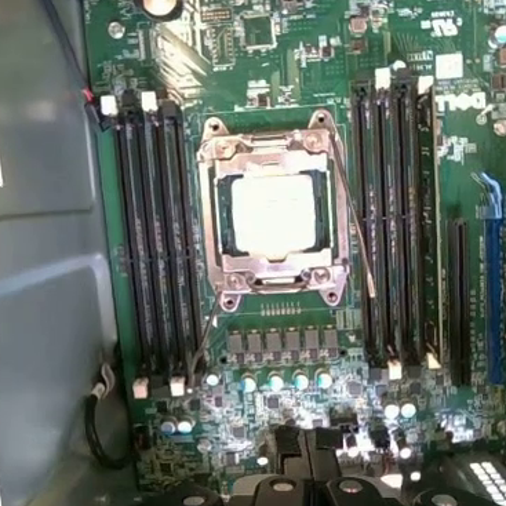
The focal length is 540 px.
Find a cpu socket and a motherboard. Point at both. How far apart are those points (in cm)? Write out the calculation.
Cpu socket: pixel (273, 199), depth ≈ 28.2 cm
Motherboard: pixel (406, 182), depth ≈ 28.4 cm
Offset across the image ≈ 7.0 cm
Depth offset = 28.4 − 28.2 = 0.2 cm
Total distance = √(offset across the image² + depth offset²) = √(7.0² + 0.2²) = 7.0 cm
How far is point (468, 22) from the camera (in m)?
0.273
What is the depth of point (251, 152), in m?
0.281
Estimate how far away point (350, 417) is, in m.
0.306
